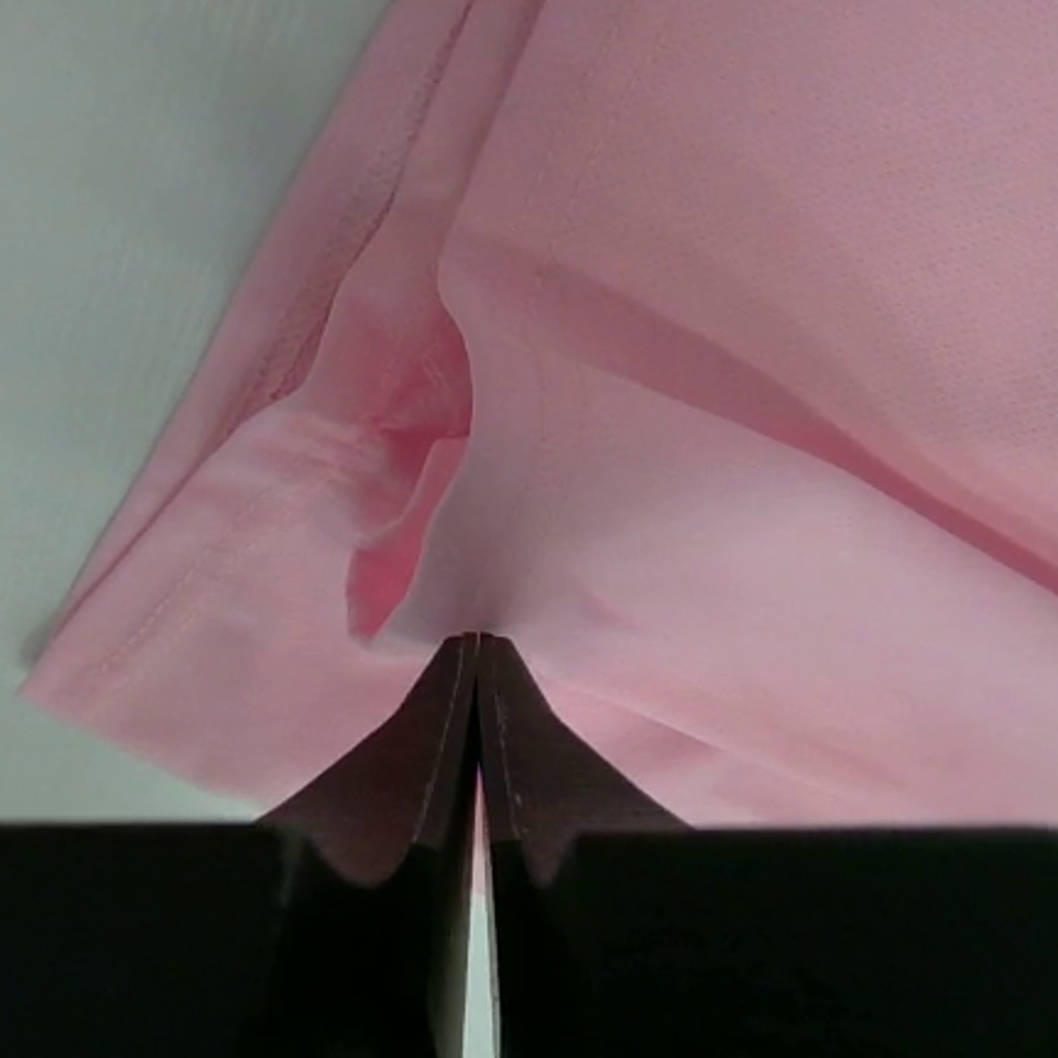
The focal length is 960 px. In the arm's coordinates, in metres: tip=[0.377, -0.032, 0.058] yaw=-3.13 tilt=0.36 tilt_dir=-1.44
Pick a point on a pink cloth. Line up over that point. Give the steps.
Pink cloth: pixel (745, 324)
Spot straight below the gripper: (488, 538)
Gap right in the picture: about 0.044 m
Gap up in the picture: about 0.038 m
Picture right, in the arm's axes = (cos(yaw), sin(yaw)) = (cos(-3.13), sin(-3.13)) = (-1.000, -0.012)
Picture up, in the arm's axes = (-sin(yaw), cos(yaw)) = (0.012, -1.000)
Move = gap right * picture right + gap up * picture up = 0.044 * (-1.000, -0.012) + 0.038 * (0.012, -1.000) = (-0.044, -0.039) m
Target = tip + move = (0.377, -0.032) + (-0.044, -0.039) = (0.333, -0.071) m
Distance to move = sqrt((-0.044)^2 + (-0.039)^2) = 0.059 m
Lined up to begin with (within 0.02 m)? 0.059 >= 0.02, so no
